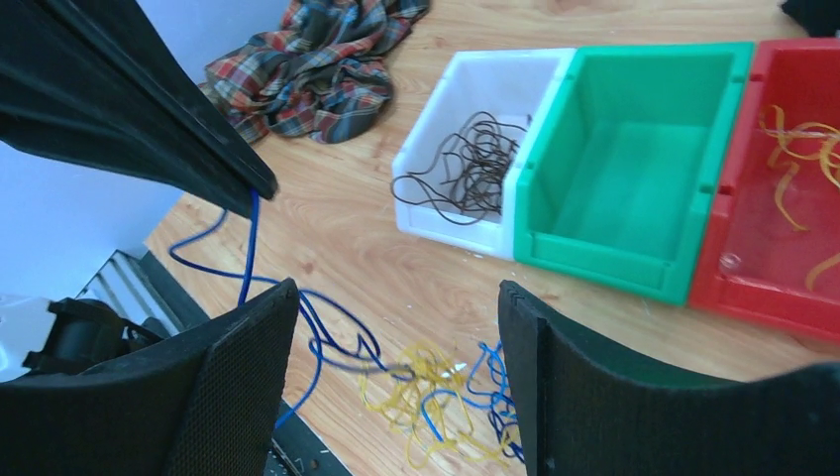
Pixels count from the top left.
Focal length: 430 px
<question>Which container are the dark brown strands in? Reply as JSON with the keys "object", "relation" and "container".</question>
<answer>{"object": "dark brown strands", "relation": "in", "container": "white bin"}</answer>
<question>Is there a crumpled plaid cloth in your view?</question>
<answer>Yes, a crumpled plaid cloth is in view.</answer>
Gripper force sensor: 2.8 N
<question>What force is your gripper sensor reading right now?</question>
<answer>My gripper force sensor is reading 2.8 N.</answer>
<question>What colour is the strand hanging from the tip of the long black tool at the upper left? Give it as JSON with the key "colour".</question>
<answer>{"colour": "blue"}</answer>
<question>How much more must the gripper move forward for its fingers to be level with the green bin at (594, 253) in centimetres?</question>
<answer>About 10.3 centimetres, forward only.</answer>
